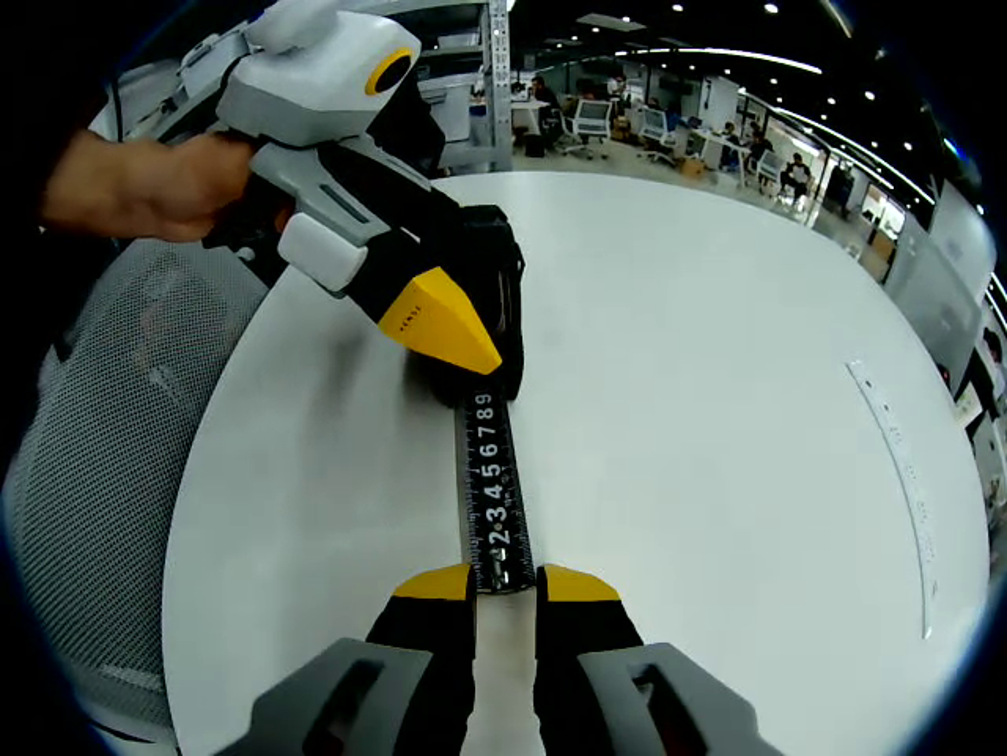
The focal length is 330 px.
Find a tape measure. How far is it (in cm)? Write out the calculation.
Location: (491, 487)
Opposite edges: (463, 496), (519, 486)
Span in the image = sqrt((519 - 463)**2 + (496 - 486)**2) = 57 px
Actual span ~ 2.2 cm
Distance = focal length * actual span / span in the image = 330 * 2.2 / 57 = 12.7 cm
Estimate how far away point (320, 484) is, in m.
0.152
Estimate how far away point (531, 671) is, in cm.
10.3
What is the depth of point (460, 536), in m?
0.139
